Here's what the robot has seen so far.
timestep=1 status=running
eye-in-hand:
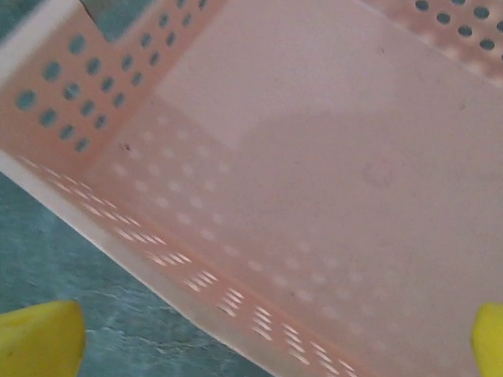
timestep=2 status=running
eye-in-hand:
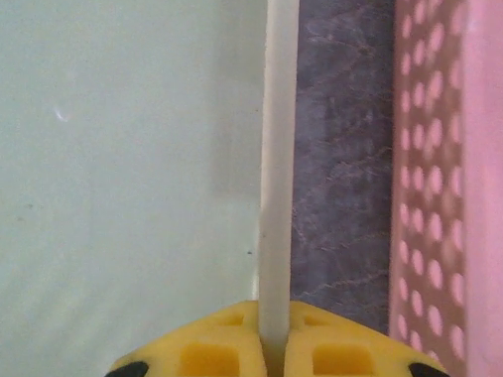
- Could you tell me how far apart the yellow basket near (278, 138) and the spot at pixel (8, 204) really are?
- ~14.9cm
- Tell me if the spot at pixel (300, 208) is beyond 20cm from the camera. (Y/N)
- N
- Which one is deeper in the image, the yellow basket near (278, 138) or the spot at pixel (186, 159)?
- the spot at pixel (186, 159)
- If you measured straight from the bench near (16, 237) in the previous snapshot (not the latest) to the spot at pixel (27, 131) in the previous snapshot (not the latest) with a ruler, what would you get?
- ~7.7cm
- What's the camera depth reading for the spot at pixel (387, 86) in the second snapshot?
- ~16.9cm
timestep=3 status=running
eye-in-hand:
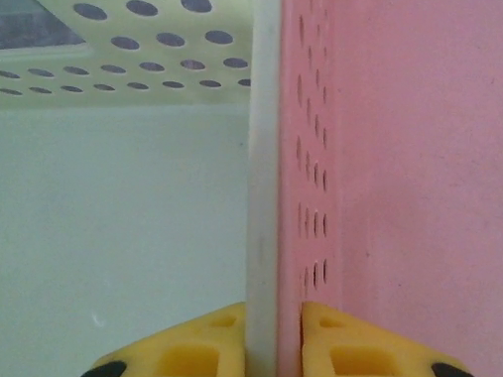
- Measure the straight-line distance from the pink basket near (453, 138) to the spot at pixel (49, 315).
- ~18.6cm
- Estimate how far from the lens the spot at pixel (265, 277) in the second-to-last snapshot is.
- ~7.3cm
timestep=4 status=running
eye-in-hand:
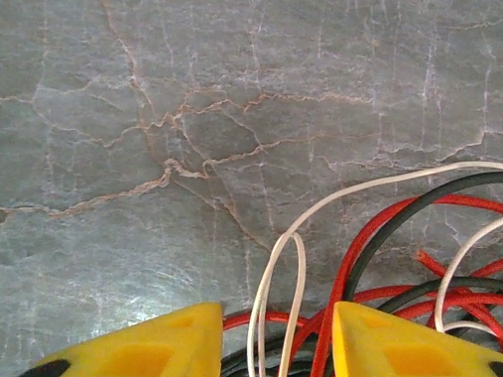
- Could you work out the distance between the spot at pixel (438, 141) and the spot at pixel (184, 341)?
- ~10.2cm
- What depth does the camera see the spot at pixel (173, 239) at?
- ~13.1cm
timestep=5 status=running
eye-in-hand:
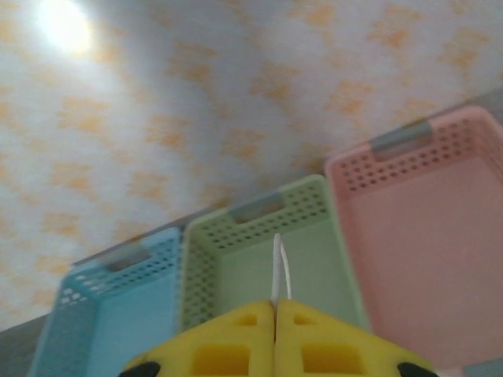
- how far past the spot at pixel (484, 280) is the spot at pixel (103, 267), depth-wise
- ~19.8cm
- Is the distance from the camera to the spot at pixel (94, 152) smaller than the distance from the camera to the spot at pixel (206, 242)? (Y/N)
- Y
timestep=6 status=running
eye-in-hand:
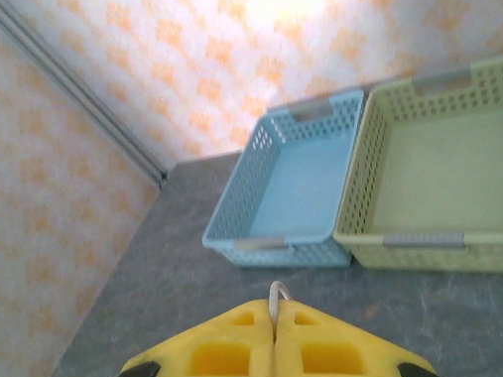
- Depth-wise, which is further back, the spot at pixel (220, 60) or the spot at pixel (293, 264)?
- the spot at pixel (220, 60)
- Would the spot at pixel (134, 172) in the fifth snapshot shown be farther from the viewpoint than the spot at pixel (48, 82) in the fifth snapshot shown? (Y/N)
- Y
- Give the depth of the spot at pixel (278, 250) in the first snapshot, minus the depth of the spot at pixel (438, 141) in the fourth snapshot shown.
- 8.2cm
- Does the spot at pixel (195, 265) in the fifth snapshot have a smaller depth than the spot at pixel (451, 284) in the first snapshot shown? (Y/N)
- N
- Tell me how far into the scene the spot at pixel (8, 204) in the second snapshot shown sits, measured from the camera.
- ~17.1cm
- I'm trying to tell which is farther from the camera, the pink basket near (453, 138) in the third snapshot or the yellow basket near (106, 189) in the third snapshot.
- the yellow basket
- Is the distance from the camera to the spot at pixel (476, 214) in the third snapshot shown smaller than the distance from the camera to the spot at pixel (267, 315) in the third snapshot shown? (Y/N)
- N
